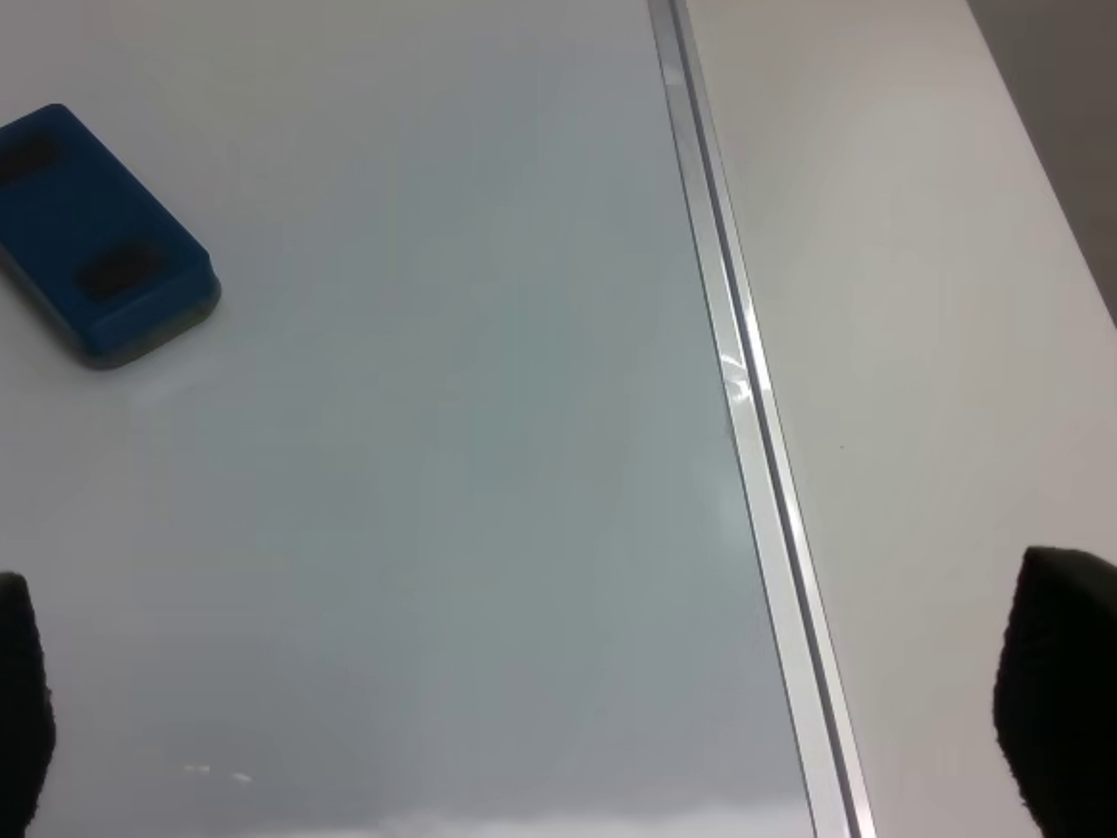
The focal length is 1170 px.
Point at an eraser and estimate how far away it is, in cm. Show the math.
Position in the image: (75, 233)
Opposite edges: (19, 282), (139, 183)
Size in the image = √((139 - 19)² + (282 - 183)²) = 156 px
True size ≈ 5.7 cm
Distance = focal length · true size / size in the image = 1170 · 5.7 / 156 = 42.8 cm
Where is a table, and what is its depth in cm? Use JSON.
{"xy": [925, 300], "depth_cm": 46.5}
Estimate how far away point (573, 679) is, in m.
0.36
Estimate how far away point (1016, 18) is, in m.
0.79
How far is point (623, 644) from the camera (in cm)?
37.1
